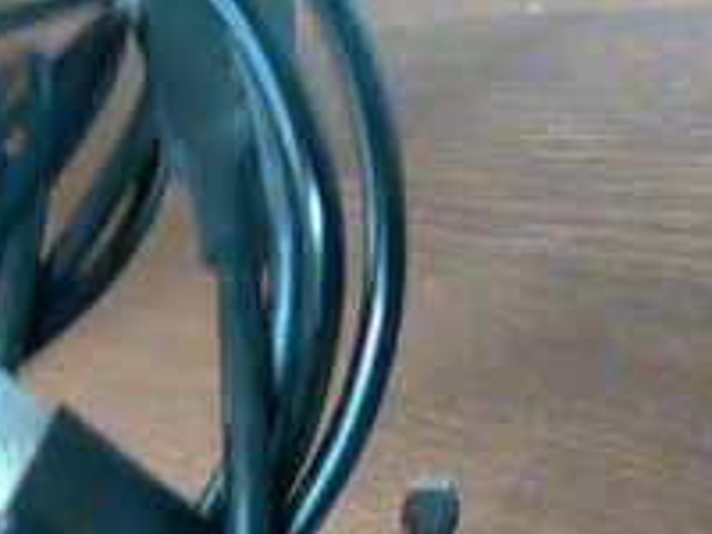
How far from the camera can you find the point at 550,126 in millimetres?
415

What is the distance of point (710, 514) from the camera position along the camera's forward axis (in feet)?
0.960

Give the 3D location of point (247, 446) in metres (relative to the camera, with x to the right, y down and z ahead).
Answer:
(-0.012, 0.019, 0.119)

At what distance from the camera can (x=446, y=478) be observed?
34.2 centimetres

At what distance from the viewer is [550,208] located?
15.33 inches

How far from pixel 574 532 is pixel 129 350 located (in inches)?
8.77

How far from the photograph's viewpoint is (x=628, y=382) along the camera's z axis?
0.330m

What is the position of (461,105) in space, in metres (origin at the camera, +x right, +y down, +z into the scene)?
(0.037, -0.060, 0.451)

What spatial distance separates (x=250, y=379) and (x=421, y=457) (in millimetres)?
237

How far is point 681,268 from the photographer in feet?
1.134

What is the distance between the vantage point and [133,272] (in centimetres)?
50.9

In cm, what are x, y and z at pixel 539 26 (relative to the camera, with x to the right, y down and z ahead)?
(6.6, -8.9, 45.2)

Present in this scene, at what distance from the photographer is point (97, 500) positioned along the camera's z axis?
0.114 m

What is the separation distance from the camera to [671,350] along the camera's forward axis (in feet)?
1.083
